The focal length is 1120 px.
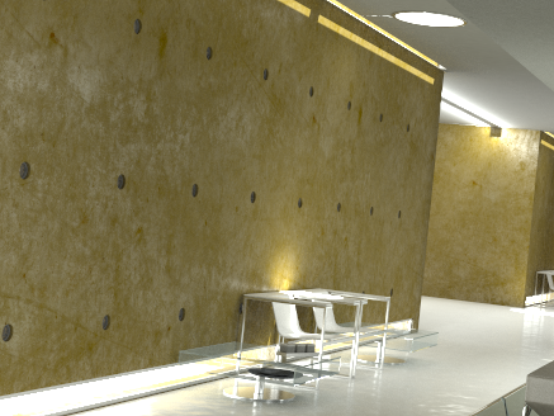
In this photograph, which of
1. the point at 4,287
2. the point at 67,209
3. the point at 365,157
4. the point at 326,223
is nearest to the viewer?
the point at 4,287

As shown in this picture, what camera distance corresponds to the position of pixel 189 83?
804 cm

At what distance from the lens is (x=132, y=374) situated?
7782mm

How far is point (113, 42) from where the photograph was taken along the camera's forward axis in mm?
7112

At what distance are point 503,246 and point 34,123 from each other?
49.7ft

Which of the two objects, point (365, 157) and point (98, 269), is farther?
point (365, 157)

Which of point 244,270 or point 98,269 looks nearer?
point 98,269

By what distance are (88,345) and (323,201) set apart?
3912 millimetres

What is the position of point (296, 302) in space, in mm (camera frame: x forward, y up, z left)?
(9084, -758, -157)

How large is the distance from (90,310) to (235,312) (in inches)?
82.2

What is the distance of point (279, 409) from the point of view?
7858 millimetres

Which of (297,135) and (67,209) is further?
(297,135)

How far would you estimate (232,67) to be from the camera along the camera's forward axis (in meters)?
8.63

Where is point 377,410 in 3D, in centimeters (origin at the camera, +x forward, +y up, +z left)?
(813, -146, -72)

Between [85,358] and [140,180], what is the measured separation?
3.97ft

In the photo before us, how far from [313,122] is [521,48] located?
2.71m

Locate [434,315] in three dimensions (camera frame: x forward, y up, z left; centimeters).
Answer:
(1694, -163, -238)

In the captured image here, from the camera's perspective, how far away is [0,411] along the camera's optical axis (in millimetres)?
6509

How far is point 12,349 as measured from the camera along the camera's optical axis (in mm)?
6487

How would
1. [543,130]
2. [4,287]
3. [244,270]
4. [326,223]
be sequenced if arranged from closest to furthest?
[4,287], [244,270], [326,223], [543,130]

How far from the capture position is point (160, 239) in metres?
7.88

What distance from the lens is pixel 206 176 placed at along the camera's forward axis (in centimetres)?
840

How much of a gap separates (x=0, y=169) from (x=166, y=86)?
179 cm
